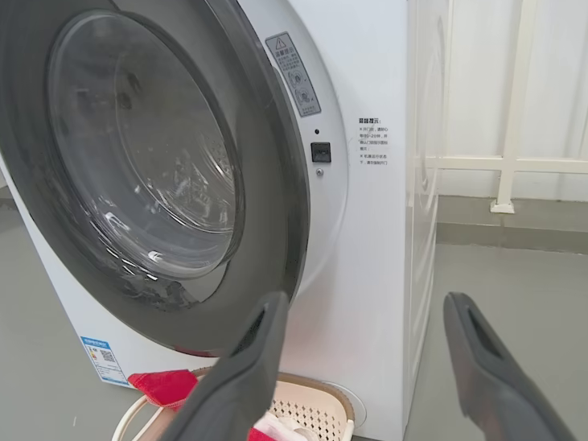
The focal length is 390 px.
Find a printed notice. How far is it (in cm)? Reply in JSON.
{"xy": [372, 132], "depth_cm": 39.4}
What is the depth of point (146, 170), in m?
0.55
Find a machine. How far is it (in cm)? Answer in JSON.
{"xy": [179, 136], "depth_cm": 49.8}
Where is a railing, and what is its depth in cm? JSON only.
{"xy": [508, 164], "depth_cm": 124.1}
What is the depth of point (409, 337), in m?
0.55
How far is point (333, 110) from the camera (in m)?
0.41
